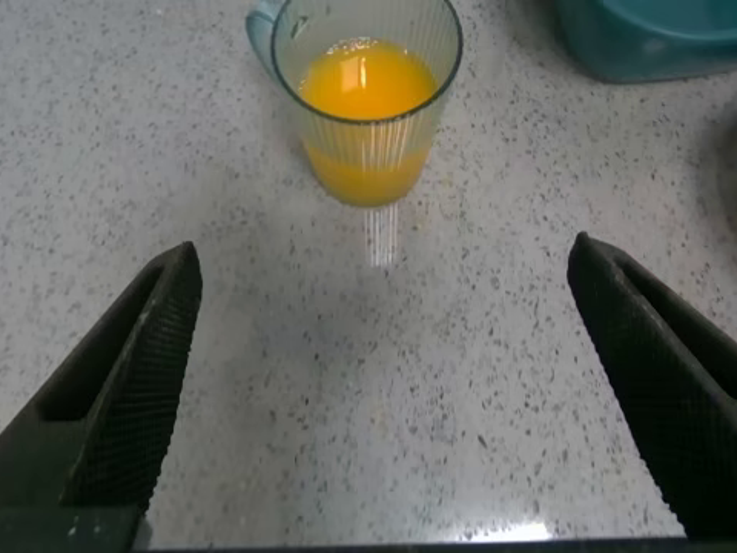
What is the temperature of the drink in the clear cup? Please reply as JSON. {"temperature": null, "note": "The temperature can't be told from a photo."}
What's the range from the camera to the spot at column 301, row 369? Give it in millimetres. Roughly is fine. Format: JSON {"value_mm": 286}
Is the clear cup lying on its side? No, it is standing upright.
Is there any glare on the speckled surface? Yes, there is a bright patch of reflected light near the bottom edge of the photo.
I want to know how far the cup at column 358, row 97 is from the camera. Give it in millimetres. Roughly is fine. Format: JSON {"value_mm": 255}
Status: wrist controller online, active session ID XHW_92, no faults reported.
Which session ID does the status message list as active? The active session ID is XHW_92.
